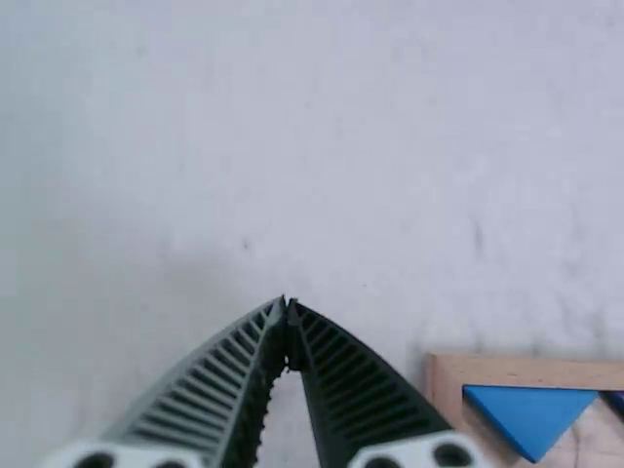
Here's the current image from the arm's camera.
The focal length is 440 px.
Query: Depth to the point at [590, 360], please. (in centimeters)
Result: 15.7 cm, roughly.
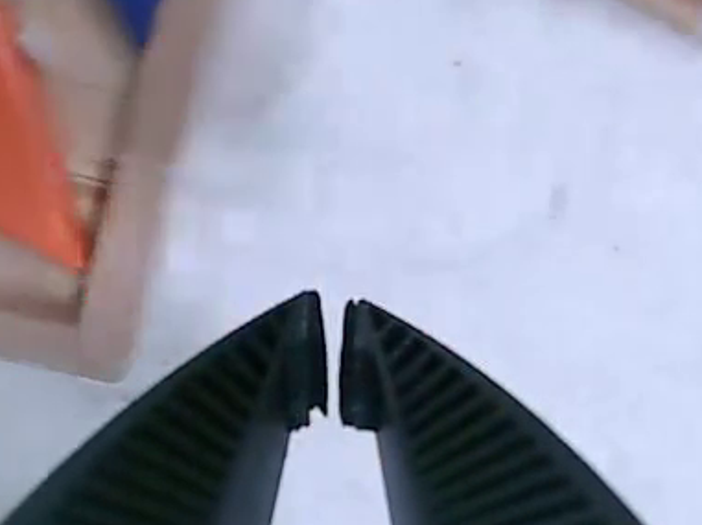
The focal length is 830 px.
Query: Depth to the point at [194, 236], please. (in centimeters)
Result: 16.2 cm, roughly.
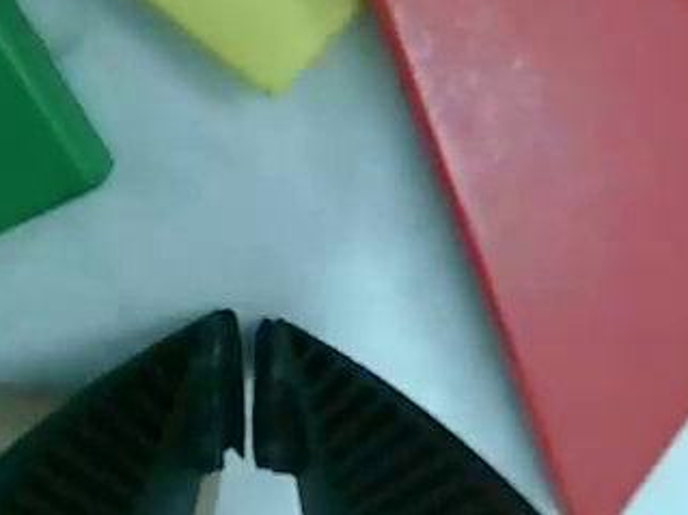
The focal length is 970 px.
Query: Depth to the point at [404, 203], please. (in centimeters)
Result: 11.0 cm, roughly.
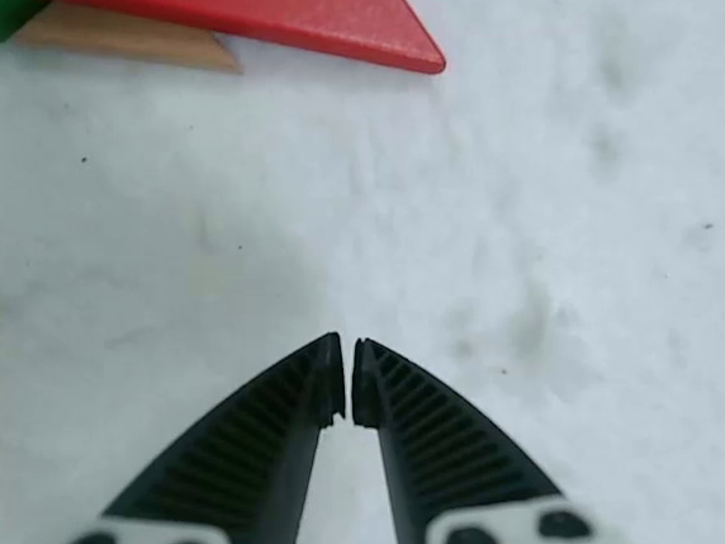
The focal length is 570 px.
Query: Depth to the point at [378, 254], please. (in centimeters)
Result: 14.2 cm, roughly.
